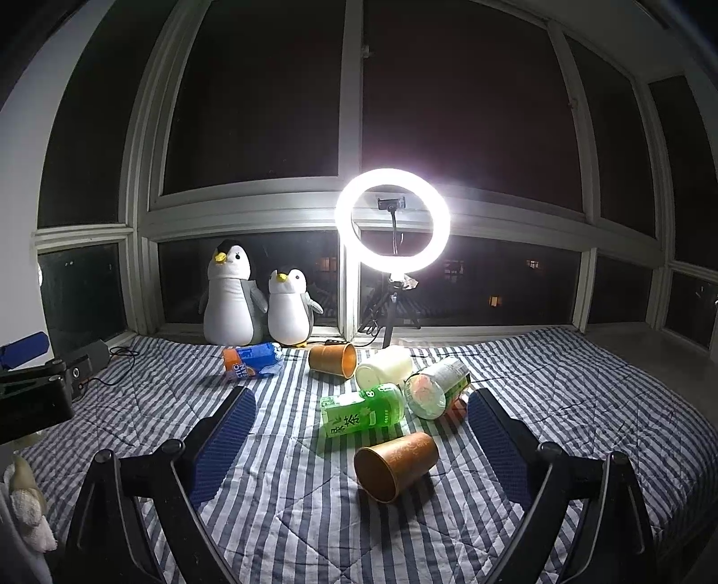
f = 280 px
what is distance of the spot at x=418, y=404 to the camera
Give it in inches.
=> 17.0 inches
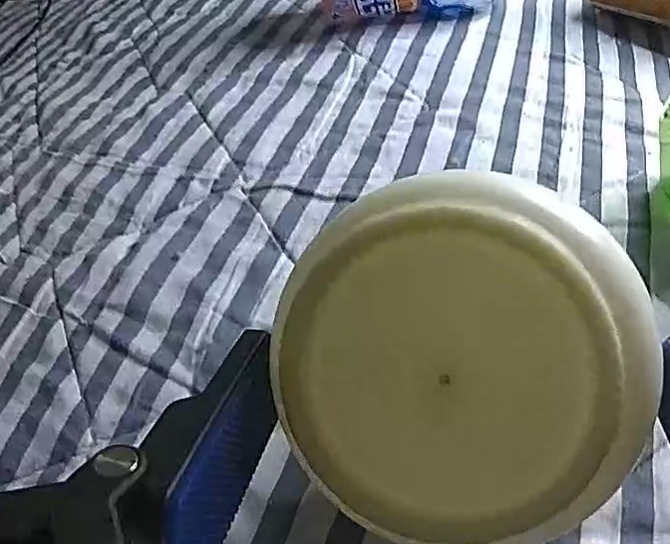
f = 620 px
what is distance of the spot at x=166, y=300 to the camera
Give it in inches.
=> 9.9 inches
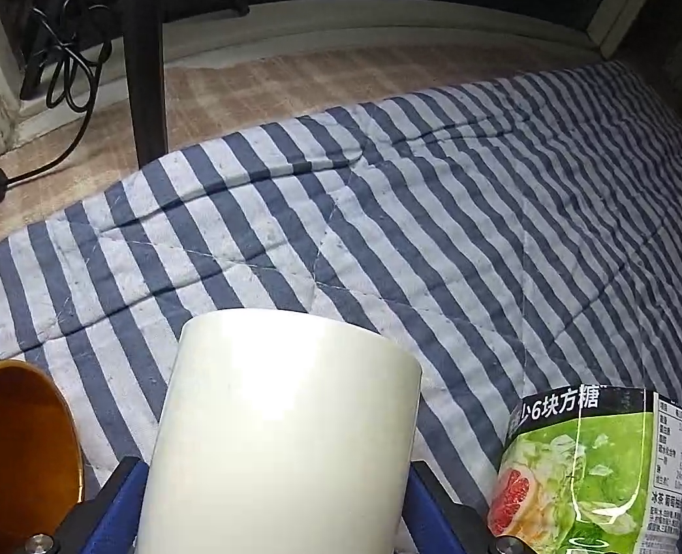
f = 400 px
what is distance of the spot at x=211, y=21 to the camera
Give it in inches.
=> 10.6 inches
